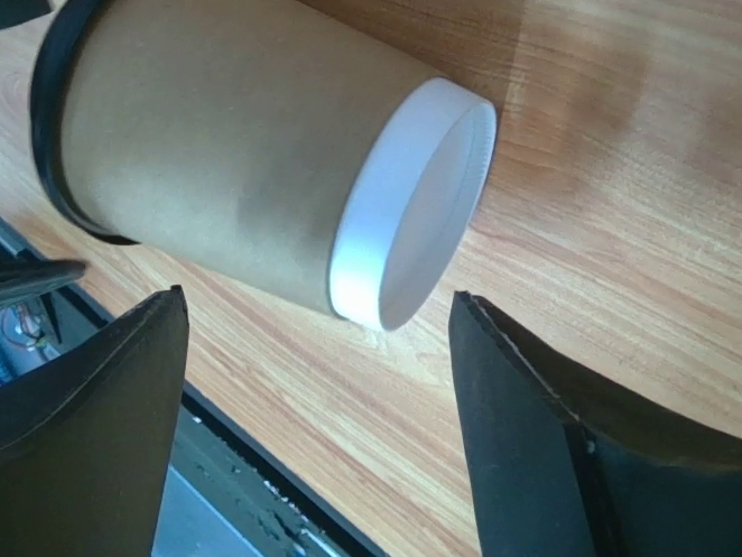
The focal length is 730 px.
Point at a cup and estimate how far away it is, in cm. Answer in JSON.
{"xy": [234, 160], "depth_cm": 15.9}
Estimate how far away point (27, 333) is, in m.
0.716
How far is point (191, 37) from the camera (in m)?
0.166
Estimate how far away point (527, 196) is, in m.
0.194
